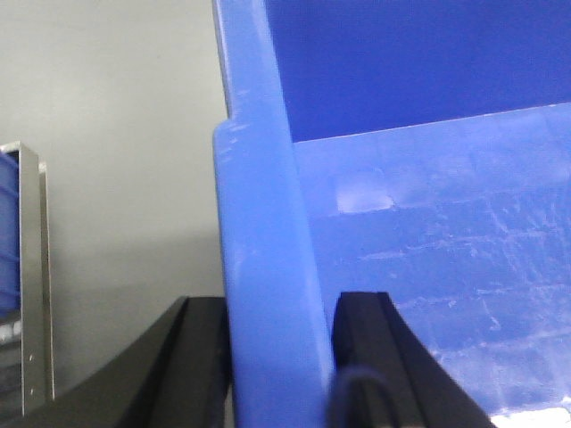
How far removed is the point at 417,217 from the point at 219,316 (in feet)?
0.732

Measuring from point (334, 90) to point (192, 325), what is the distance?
206 mm

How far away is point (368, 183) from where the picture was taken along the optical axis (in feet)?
1.005

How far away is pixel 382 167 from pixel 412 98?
5.1cm

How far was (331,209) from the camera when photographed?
0.299 meters

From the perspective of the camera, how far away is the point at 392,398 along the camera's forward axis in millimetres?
74

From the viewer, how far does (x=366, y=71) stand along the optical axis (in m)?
0.260

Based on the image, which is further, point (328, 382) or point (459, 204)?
point (459, 204)

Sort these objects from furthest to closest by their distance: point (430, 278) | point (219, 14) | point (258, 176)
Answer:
point (430, 278) > point (219, 14) > point (258, 176)

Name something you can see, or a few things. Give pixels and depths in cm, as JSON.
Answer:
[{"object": "blue bin", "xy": [428, 268], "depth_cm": 27.8}]

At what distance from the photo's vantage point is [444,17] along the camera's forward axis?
0.781ft

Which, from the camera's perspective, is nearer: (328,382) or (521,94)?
(328,382)

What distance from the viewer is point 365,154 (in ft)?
1.037

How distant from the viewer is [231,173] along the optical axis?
117 mm

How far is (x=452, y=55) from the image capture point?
26.2 centimetres

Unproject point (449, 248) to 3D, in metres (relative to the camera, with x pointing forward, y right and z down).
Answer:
(0.285, 0.112, 0.034)

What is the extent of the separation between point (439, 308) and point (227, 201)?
0.203 meters

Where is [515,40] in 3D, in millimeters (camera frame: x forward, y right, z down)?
(259, 140, -90)
